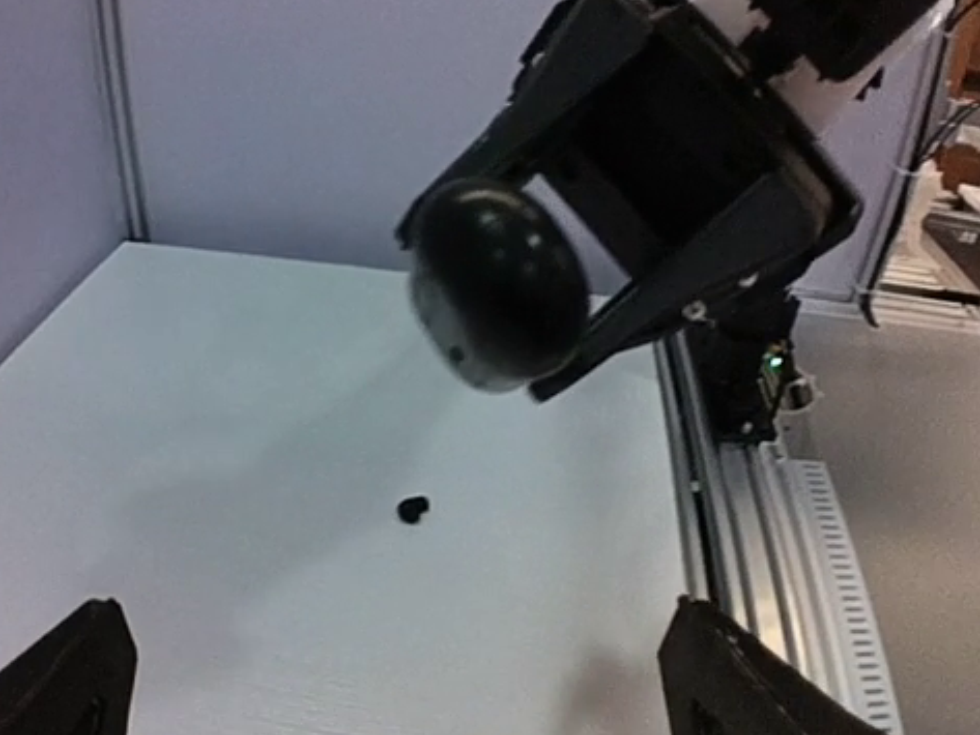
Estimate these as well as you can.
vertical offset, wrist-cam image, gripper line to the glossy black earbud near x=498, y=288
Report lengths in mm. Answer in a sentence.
I'd say 37 mm up.
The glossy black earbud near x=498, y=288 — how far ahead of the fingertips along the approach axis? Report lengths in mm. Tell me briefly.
43 mm or so.
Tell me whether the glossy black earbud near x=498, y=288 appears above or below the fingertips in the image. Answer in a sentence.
The glossy black earbud near x=498, y=288 appears above the fingertips in the image.
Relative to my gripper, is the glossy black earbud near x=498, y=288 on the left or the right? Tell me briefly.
Right.
